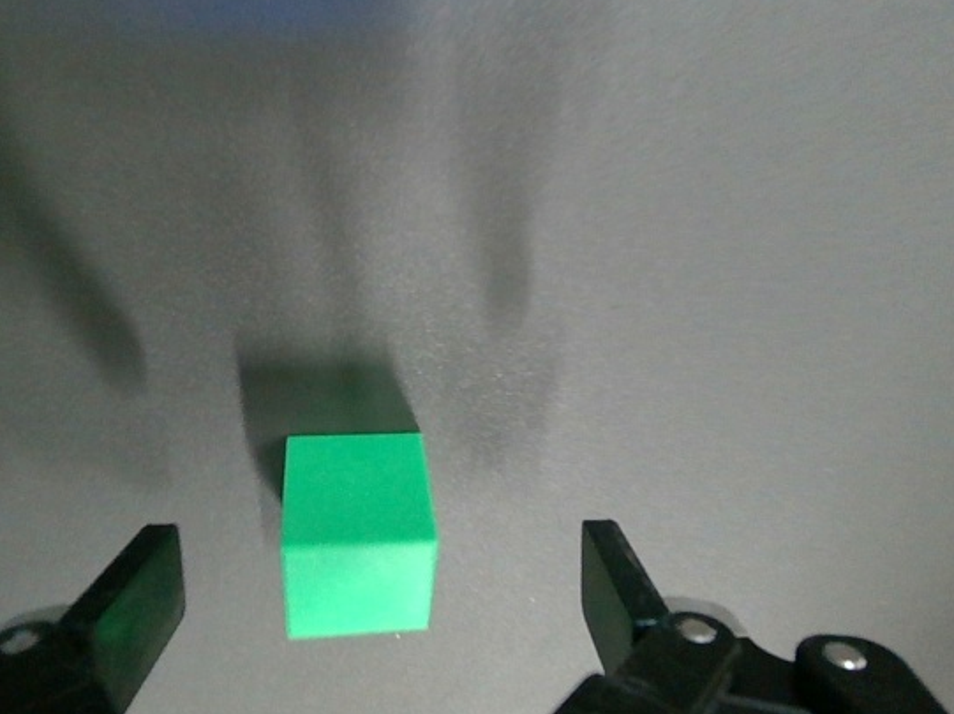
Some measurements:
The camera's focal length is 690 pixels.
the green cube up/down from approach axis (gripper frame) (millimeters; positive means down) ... -14
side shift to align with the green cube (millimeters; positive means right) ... -5
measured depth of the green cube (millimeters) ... 153
